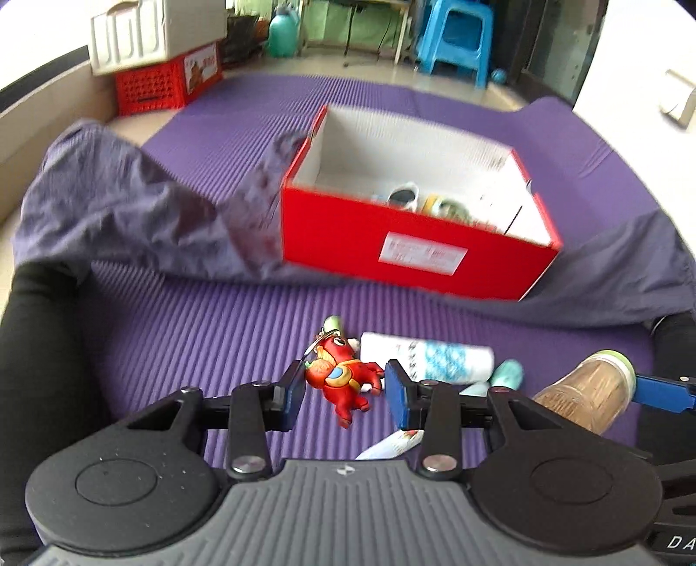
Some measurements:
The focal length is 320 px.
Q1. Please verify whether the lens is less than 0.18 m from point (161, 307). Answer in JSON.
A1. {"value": false}

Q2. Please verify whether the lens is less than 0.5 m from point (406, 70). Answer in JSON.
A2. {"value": false}

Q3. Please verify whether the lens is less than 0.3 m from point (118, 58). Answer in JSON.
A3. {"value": false}

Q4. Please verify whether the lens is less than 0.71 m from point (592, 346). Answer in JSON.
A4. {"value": true}

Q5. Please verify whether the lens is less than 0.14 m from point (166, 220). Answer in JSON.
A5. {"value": false}

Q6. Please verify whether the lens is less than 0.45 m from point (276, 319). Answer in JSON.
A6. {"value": true}

